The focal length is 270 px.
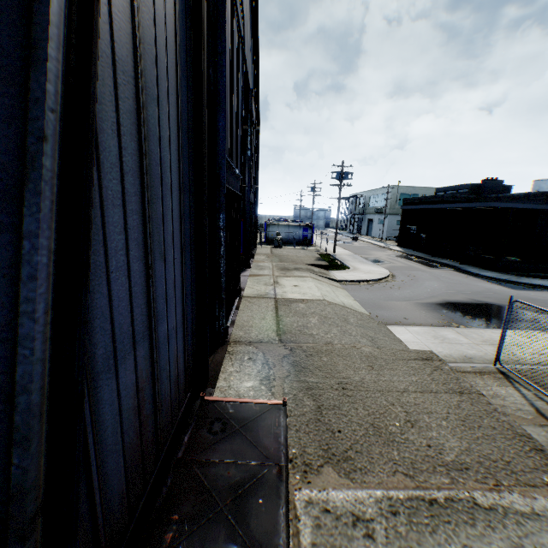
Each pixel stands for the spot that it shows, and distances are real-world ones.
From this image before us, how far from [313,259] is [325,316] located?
1310 centimetres

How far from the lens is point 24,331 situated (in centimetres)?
117

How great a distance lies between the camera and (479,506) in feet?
12.1

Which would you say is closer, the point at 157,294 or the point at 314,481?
the point at 157,294

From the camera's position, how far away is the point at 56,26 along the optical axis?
48.0 inches

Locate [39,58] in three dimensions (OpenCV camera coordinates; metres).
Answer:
(-1.01, -0.93, 1.18)

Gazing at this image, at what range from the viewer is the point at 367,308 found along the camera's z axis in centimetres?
1358

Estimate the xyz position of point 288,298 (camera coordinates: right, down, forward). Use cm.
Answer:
(67, 110, 1233)

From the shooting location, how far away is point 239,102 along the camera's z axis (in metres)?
9.91

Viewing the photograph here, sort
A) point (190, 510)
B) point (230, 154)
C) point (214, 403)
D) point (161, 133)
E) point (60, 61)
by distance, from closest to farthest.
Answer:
point (60, 61)
point (190, 510)
point (161, 133)
point (214, 403)
point (230, 154)

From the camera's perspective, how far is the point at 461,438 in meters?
4.82

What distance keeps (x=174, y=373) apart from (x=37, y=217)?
3585 mm

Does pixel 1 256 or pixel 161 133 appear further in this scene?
pixel 161 133

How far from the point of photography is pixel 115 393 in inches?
100

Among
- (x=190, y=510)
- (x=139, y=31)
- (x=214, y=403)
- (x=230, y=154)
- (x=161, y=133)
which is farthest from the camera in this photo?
(x=230, y=154)

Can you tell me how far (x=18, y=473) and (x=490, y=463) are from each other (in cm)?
594

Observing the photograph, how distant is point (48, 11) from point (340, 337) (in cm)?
861

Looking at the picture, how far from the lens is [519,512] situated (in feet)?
11.9

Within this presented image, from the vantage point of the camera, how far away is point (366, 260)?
27.1 metres

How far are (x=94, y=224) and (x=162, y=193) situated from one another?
1.48 m

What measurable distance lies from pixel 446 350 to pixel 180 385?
866 centimetres

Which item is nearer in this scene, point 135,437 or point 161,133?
point 135,437

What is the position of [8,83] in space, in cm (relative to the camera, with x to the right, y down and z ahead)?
(-126, -90, 129)
